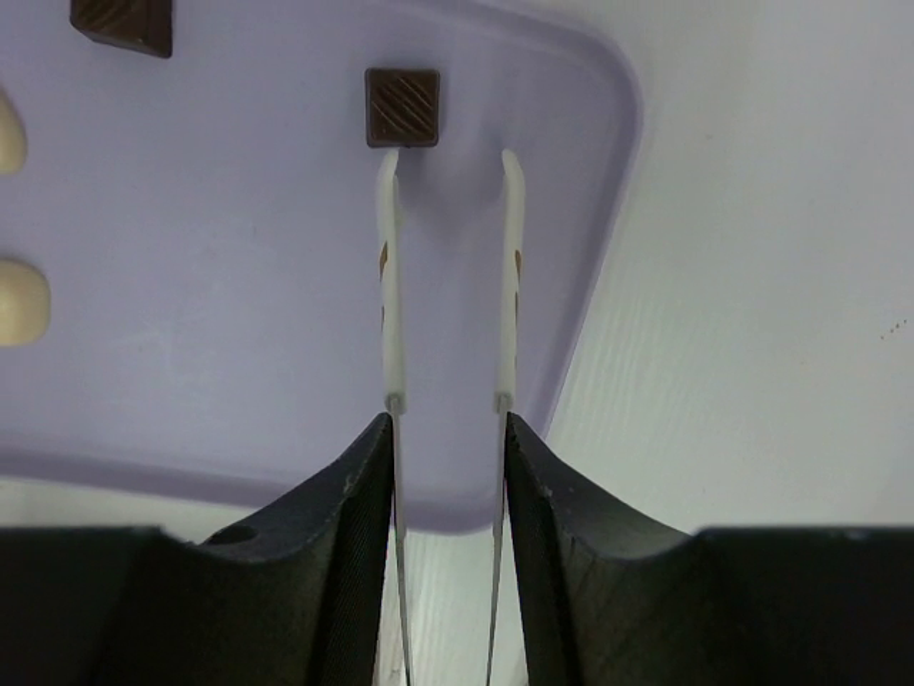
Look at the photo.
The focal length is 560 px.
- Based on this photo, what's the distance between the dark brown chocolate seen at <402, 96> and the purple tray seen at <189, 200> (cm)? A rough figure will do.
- 9 cm.
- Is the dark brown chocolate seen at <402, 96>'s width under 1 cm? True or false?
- False.
